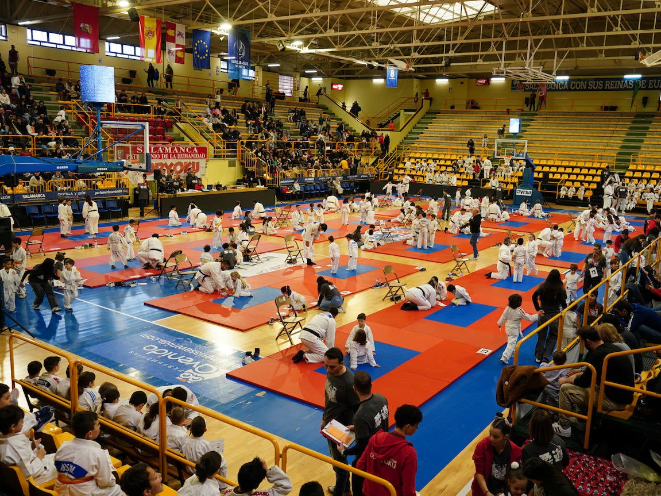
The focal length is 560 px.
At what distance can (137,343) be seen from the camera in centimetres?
1186

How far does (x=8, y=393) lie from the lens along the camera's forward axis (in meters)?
6.32

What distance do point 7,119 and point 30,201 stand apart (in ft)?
18.1

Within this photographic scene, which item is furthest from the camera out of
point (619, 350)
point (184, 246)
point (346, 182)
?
point (346, 182)

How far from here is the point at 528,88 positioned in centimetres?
4601

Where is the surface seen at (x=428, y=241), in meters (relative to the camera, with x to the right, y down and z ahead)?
(3.88, -0.25, 22.35)

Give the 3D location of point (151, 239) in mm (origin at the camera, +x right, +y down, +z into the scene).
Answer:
(-5648, -253, 17734)

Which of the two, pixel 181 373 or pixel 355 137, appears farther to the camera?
pixel 355 137

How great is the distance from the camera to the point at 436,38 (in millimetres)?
39785

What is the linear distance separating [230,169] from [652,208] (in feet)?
83.0

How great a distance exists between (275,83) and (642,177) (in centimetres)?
2980

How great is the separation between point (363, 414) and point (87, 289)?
39.8 ft

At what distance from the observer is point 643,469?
615 cm

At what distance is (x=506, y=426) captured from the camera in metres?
5.69

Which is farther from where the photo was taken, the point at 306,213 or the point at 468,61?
the point at 468,61

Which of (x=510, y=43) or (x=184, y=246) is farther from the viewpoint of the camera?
(x=510, y=43)

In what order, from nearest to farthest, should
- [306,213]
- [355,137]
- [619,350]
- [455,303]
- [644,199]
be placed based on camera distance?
[619,350] → [455,303] → [306,213] → [644,199] → [355,137]

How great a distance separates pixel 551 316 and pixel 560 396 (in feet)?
13.1

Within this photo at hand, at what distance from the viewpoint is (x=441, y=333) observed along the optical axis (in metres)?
12.8

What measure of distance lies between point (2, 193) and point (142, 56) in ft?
26.7

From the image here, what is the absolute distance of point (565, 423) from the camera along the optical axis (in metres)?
6.91

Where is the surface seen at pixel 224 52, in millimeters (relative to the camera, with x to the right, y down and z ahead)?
(-7797, -14325, 41322)

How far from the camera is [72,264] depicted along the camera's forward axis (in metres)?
13.6
